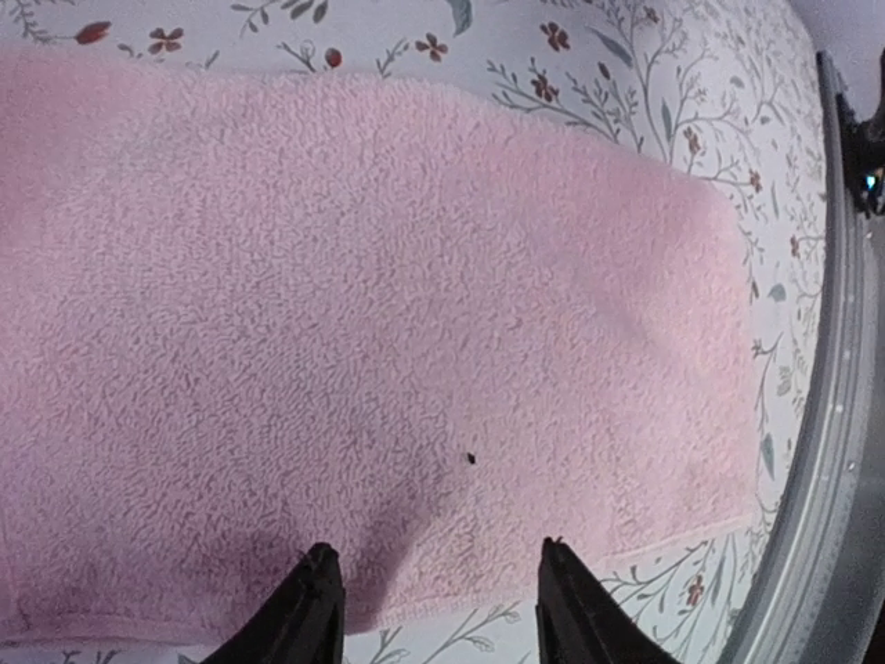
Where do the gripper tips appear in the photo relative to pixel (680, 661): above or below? Above.
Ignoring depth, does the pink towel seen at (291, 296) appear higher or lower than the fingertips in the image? Higher.
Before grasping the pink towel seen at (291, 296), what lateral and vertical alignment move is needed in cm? Left 3.5 centimetres, up 4.7 centimetres.
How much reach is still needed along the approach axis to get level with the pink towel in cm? 3.8 centimetres.
